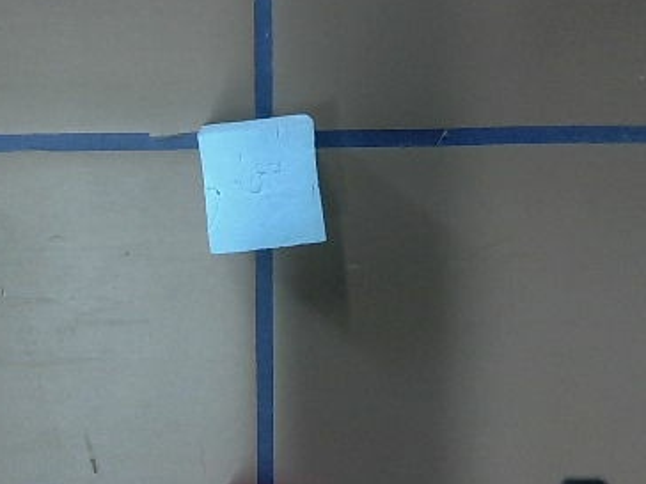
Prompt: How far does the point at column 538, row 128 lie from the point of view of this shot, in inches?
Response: It's about 18 inches away.

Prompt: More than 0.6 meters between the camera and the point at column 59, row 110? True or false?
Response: False.

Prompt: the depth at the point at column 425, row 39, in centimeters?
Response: Its depth is about 45 centimeters.

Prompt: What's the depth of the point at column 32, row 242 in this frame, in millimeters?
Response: The depth is 452 millimeters.

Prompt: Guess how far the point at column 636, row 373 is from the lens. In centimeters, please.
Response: It's roughly 50 centimeters from the lens.

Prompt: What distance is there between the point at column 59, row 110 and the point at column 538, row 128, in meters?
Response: They're about 0.26 meters apart.

